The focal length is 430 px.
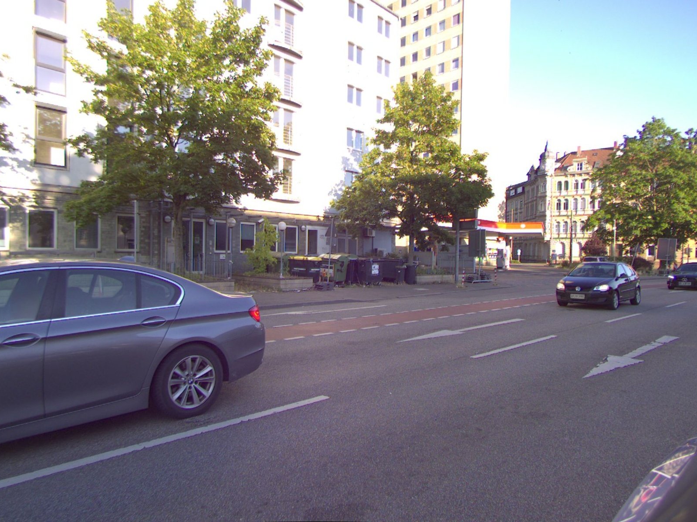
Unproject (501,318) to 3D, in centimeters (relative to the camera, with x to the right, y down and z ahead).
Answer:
(375, 137, 1100)

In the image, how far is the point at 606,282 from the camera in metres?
13.9

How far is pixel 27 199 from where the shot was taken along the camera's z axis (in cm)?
1575

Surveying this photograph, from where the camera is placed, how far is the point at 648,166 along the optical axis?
182ft

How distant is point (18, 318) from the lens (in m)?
3.26

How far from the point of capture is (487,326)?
31.8 ft

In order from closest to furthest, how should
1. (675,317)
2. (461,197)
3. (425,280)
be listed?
(675,317), (461,197), (425,280)

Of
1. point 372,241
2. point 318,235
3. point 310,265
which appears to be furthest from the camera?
point 372,241

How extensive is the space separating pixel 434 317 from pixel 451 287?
10.8 m

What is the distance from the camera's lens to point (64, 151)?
16.7 m

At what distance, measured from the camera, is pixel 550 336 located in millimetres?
8443

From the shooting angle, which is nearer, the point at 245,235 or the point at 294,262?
the point at 294,262

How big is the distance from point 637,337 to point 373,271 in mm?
13065

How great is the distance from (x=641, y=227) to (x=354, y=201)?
39.8m

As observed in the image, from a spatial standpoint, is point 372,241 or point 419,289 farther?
point 372,241

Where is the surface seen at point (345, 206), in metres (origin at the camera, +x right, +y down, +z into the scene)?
(-0.20, -3.08, 25.52)

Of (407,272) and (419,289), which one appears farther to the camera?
(407,272)

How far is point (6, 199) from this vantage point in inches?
603

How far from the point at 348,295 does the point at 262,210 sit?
930 centimetres

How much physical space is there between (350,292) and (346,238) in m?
11.1

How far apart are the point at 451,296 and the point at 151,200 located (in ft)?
45.2

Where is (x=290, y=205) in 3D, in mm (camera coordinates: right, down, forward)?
(-3417, -3120, 25208)

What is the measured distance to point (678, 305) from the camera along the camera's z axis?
14.8 metres
